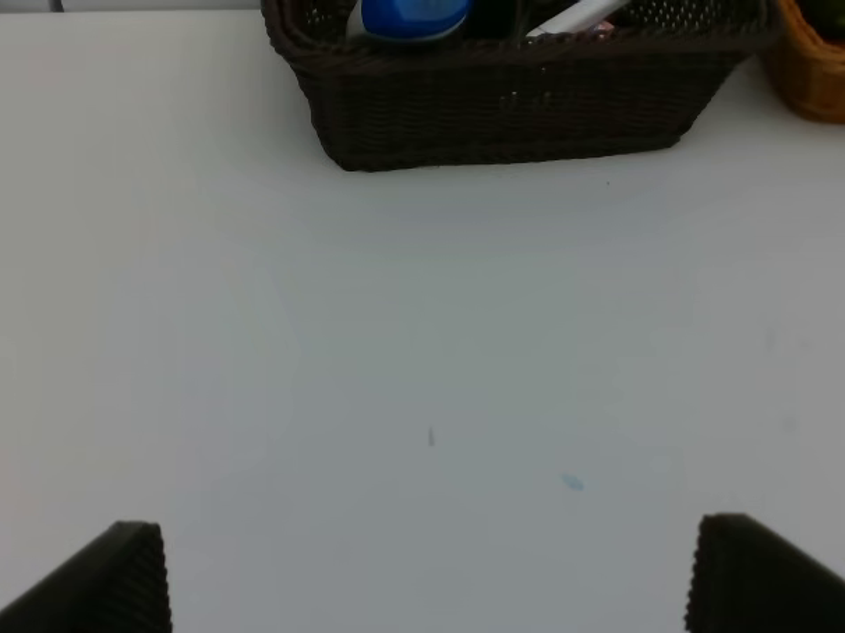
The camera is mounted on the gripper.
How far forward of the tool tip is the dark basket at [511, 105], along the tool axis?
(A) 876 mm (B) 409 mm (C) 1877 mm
B
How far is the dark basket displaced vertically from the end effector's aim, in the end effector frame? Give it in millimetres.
8 mm up
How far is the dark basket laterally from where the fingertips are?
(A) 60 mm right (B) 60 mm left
A
